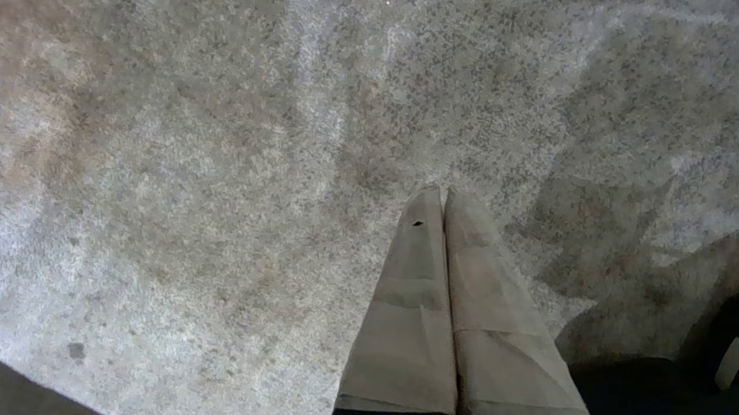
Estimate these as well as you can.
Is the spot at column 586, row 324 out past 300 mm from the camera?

yes

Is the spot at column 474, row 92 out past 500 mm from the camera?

no

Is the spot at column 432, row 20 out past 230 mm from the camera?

yes

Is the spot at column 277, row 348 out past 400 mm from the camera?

yes

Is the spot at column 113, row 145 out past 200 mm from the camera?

yes

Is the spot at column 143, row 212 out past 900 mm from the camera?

no

